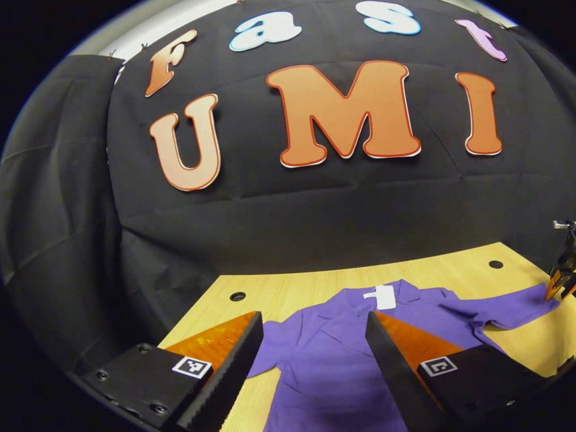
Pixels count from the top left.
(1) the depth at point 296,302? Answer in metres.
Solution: 0.596
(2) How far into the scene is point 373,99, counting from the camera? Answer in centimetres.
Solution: 44.7
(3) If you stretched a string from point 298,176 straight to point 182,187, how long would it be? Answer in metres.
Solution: 0.401
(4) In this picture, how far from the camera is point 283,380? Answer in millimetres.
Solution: 300
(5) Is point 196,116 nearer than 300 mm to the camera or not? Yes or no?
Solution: No.
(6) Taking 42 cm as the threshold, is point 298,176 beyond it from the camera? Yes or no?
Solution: Yes.
